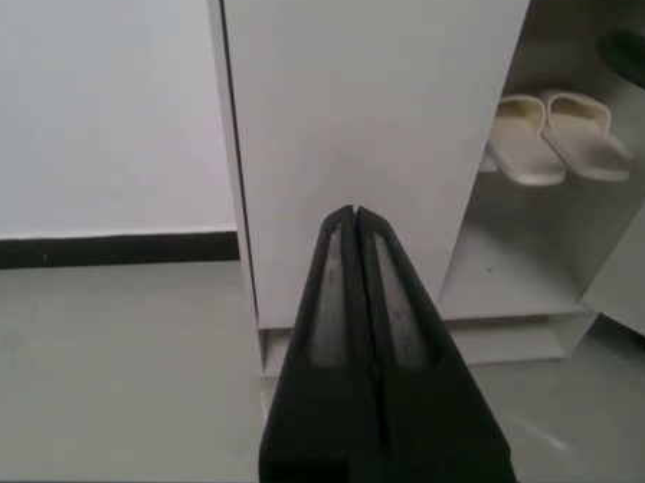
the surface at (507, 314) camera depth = 28.4 in
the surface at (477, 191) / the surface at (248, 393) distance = 21.8 in
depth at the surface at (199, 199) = 34.2 in
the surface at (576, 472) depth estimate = 27.8 in
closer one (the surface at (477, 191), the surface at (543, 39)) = the surface at (543, 39)
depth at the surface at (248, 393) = 30.3 in
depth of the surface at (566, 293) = 29.5 in
